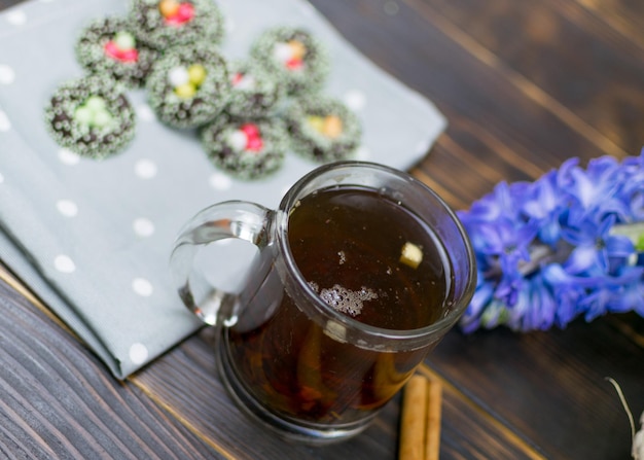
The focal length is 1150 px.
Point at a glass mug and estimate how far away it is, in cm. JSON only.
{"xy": [329, 295], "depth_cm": 43.5}
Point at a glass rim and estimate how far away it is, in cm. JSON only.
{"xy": [343, 317], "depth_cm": 41.6}
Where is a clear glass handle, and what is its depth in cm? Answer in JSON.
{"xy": [204, 236], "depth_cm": 45.3}
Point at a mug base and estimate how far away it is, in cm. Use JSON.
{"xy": [273, 418], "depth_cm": 47.7}
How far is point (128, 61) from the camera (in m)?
0.55
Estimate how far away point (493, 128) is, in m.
0.62
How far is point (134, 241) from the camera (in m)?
0.51
